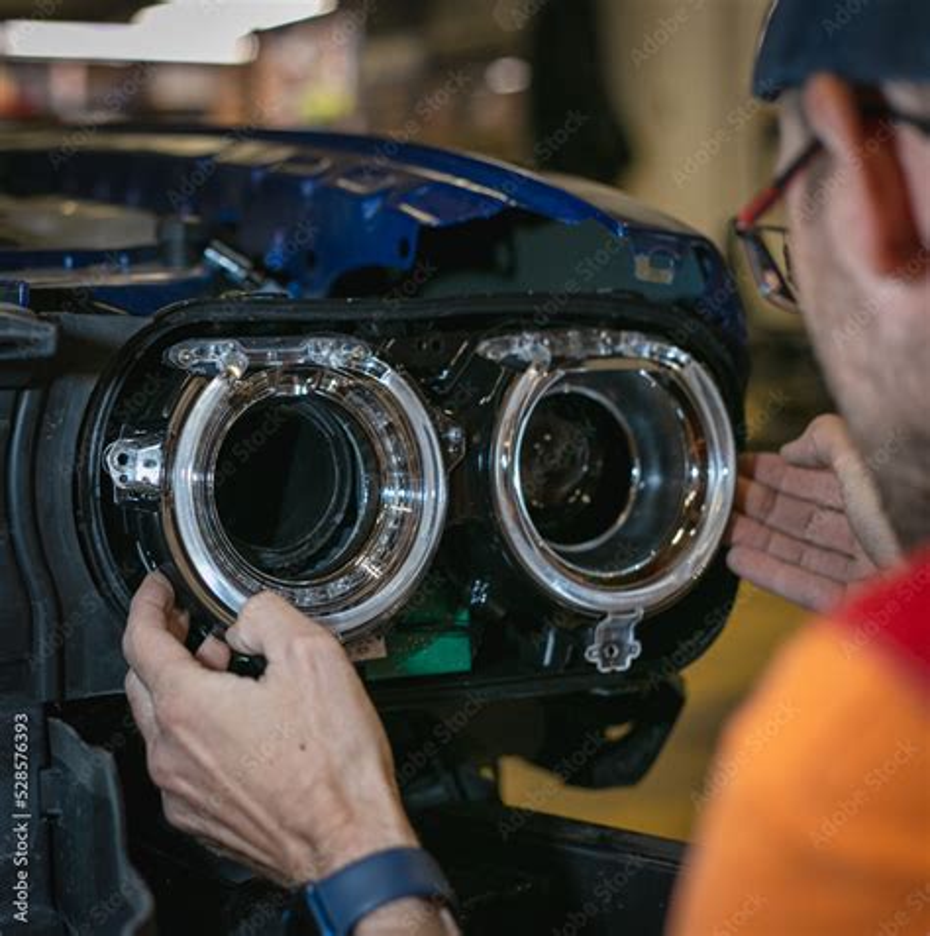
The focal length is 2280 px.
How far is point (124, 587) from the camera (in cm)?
116.6
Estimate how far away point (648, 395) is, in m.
1.322
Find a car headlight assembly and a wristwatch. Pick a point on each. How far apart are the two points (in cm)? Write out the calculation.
Car headlight assembly: pixel (424, 475), depth ≈ 121.7 cm
Wristwatch: pixel (375, 887), depth ≈ 104.9 cm
Gap across the image ≈ 19.0 cm
Depth gap = 121.7 - 104.9 = 16.8 cm
Straight-line distance = √(gap across the image² + depth gap²) = √(19.0² + 16.8²) = 25.4 cm
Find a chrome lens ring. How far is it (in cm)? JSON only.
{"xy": [691, 479], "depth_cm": 132.4}
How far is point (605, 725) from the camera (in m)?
1.423
